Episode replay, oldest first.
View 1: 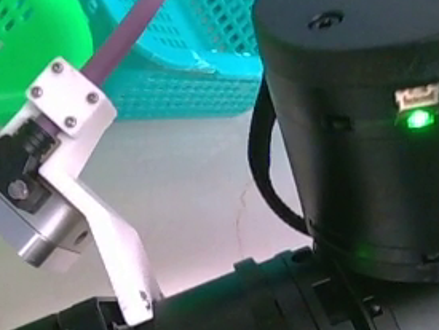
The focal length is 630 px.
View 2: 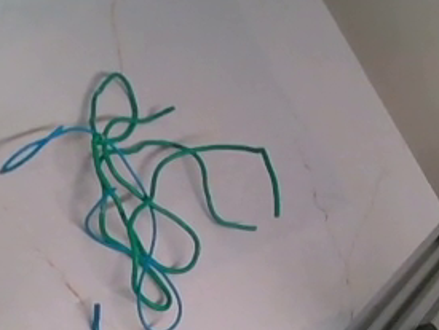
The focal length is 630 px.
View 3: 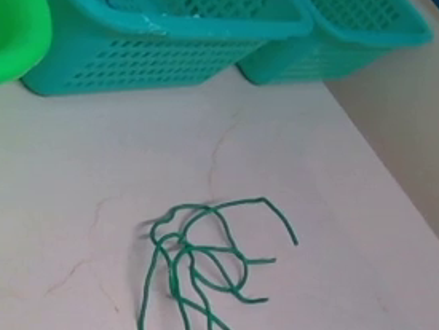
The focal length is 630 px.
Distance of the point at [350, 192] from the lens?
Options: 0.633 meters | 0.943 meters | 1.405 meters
0.633 meters
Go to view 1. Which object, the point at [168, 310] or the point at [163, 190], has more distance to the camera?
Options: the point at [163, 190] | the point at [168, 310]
the point at [163, 190]
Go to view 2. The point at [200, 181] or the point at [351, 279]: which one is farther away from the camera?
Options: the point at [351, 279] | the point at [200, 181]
the point at [351, 279]
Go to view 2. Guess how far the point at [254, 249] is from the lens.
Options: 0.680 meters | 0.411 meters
0.411 meters
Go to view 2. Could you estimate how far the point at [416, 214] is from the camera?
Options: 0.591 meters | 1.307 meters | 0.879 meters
0.591 meters
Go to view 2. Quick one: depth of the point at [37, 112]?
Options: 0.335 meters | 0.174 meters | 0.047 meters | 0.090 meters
0.335 meters
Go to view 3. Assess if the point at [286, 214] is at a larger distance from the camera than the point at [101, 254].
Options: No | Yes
Yes
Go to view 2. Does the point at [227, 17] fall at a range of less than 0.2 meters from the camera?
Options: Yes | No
No
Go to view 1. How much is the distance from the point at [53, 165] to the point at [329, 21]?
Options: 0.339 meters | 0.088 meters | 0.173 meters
0.088 meters
